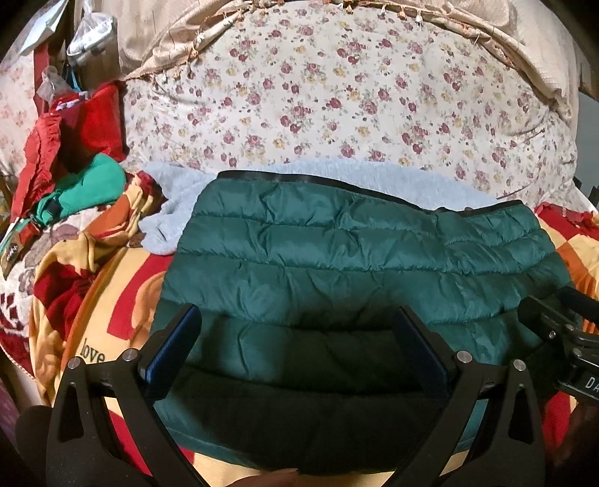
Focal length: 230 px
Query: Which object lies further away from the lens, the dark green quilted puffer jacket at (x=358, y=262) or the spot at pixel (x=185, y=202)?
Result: The spot at pixel (x=185, y=202), by depth.
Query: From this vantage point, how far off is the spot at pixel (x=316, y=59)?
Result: Around 38 centimeters.
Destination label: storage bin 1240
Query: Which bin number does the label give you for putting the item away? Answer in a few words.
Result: Bin 1240
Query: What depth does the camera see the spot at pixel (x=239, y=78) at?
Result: Roughly 43 centimeters.
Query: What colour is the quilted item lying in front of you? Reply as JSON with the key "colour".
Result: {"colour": "dark green"}
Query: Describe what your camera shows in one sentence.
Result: Black gripper jaws reach over a dark green quilted item spread on a colourful patterned blanket, with a floral cloth behind it and other fabrics piled to the left.
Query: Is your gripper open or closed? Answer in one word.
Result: Open
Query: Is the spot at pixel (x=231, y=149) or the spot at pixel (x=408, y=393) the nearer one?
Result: The spot at pixel (x=408, y=393), I think.
